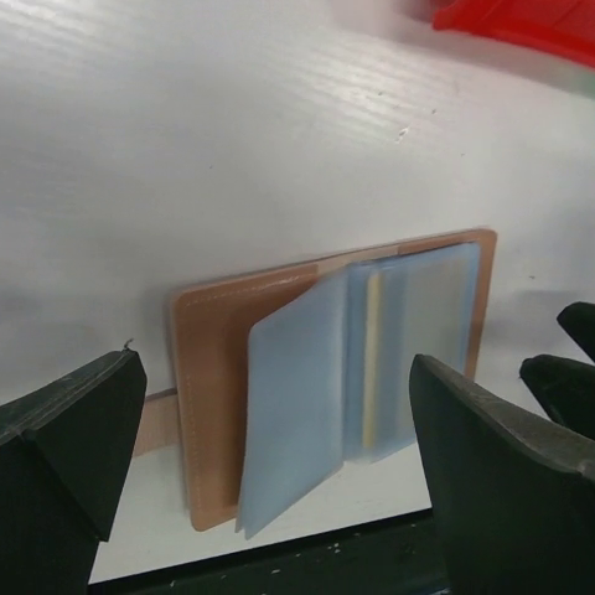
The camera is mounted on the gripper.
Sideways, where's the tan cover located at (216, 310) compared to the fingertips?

2.2 cm left

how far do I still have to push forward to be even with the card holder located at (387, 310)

5.9 cm

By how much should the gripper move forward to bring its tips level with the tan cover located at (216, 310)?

3.7 cm

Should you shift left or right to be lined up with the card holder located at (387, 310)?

right

